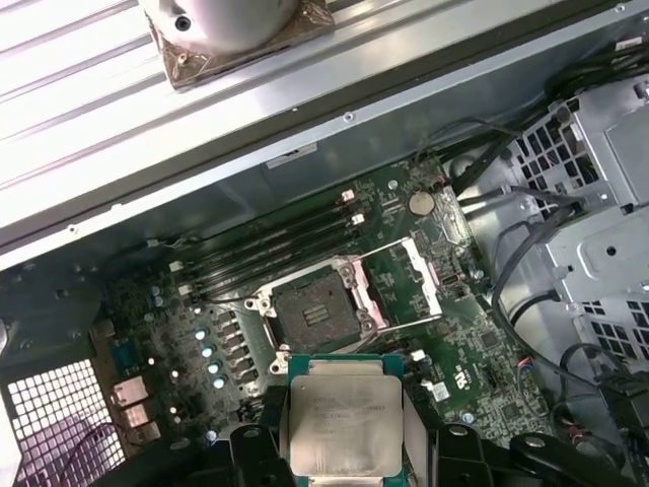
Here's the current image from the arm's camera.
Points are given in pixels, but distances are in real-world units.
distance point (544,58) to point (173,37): 29.3 cm
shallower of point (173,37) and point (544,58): Point (544,58)
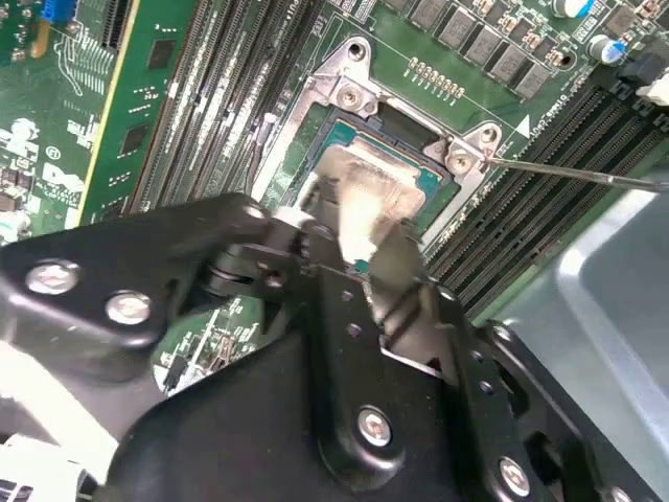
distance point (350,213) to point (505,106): 6.6 cm
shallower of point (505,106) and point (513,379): Point (513,379)
